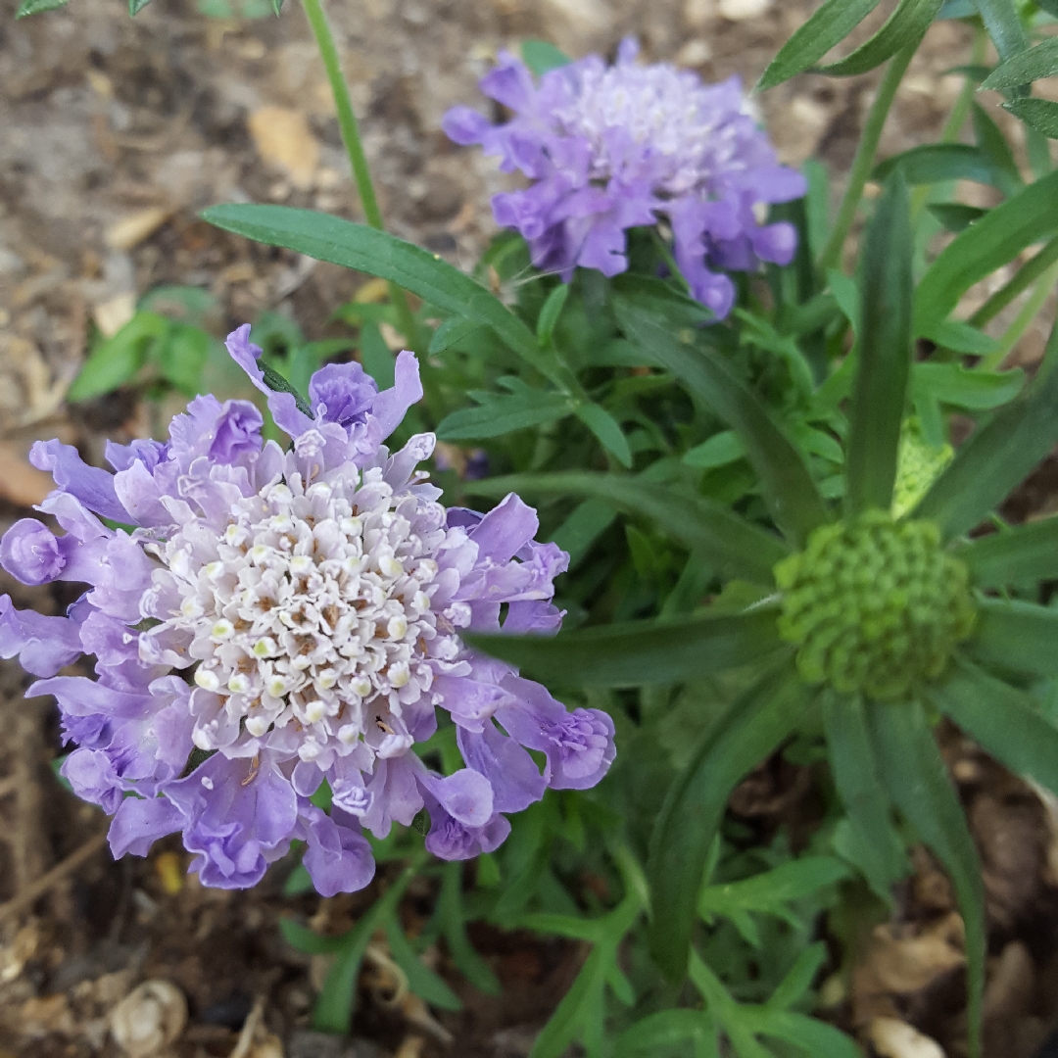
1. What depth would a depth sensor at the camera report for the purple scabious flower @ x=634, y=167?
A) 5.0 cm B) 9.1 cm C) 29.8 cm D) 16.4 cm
D) 16.4 cm
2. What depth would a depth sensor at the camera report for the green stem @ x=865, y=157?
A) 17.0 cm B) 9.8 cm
A) 17.0 cm
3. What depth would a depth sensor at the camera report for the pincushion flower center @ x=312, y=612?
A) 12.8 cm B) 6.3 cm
A) 12.8 cm
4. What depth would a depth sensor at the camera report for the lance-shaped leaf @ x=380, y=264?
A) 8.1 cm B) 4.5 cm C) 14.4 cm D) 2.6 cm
C) 14.4 cm
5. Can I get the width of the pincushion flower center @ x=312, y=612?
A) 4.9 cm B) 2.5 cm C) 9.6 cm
B) 2.5 cm
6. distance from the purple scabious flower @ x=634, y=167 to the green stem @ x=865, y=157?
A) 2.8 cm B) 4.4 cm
A) 2.8 cm
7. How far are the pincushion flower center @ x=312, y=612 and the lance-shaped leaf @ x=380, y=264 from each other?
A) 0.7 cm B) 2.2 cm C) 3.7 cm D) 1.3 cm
C) 3.7 cm
